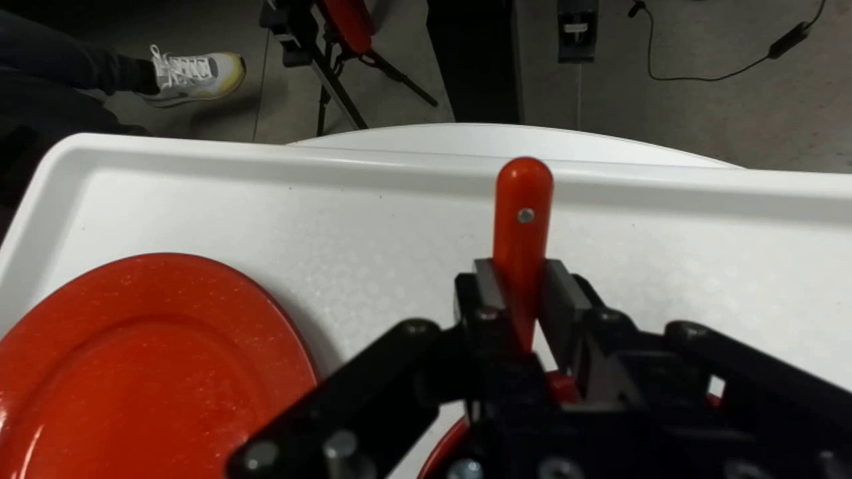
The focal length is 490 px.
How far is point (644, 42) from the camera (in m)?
1.21
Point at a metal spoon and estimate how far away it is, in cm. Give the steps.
Pixel: (523, 233)
Opposite edges: (492, 250), (545, 256)
Size in pixels = √((545 - 492)² + (256 - 250)²) = 53 px
Real size ≈ 1.7 cm
Distance from the camera = focal length × real size / size in pixels = 490 × 1.7 / 53 = 15.7 cm
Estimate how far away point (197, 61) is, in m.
1.13
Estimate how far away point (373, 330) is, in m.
0.28
